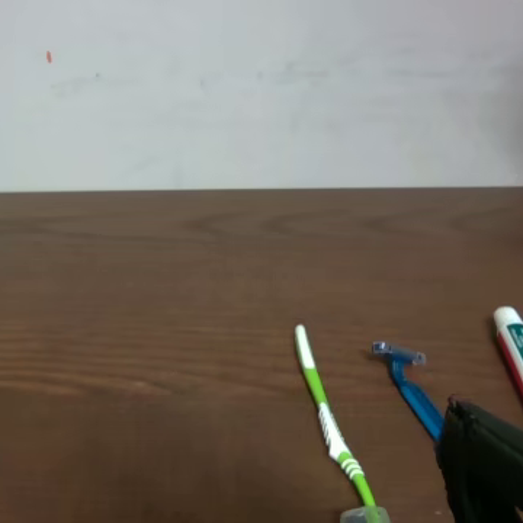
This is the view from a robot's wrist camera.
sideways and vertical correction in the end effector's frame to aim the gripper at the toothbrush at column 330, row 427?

7.7 centimeters right and 14.2 centimeters down

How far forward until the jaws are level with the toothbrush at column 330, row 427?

around 14.0 centimeters

